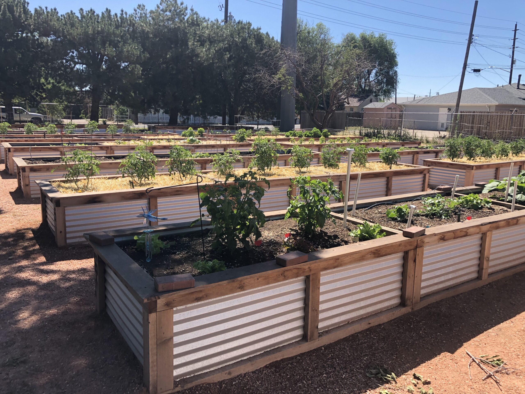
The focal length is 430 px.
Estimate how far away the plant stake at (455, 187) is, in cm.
563.7
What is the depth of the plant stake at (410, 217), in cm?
418.0
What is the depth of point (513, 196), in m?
5.22
